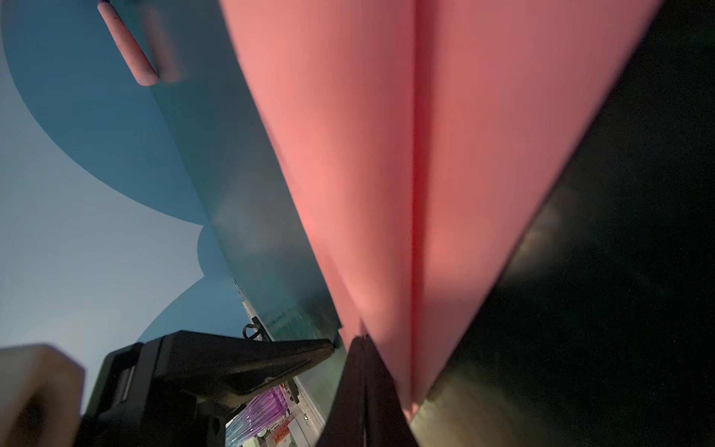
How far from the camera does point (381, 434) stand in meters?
0.057

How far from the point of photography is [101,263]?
1.845 feet

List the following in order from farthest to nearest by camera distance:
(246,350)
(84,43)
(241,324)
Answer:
(241,324) → (84,43) → (246,350)

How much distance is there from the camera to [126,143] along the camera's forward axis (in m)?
0.565

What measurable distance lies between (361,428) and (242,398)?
126 mm

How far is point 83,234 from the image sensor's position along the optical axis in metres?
0.543

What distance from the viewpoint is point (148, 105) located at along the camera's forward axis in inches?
22.62

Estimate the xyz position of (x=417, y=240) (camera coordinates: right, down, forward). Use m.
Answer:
(0.014, 0.007, 0.061)

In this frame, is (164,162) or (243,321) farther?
(243,321)

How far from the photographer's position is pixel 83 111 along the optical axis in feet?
1.724

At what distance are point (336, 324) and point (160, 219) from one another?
2.215ft

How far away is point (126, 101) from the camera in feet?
1.826

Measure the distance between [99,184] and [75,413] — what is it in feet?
2.196

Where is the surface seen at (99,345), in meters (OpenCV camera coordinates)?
(-0.594, 0.293, 0.570)

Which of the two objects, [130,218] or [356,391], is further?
[130,218]

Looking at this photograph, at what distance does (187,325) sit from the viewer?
65.9 cm

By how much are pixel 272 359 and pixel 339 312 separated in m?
0.054

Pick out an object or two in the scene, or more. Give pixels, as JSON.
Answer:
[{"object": "wings", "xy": [386, 155]}]
